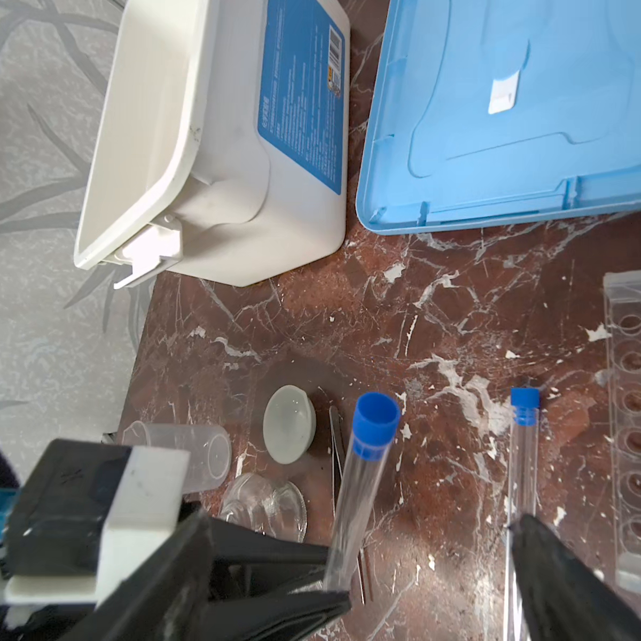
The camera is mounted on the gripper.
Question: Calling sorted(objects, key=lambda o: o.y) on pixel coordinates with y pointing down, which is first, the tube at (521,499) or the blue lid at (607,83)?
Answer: The blue lid

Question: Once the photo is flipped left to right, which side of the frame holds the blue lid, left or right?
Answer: Left

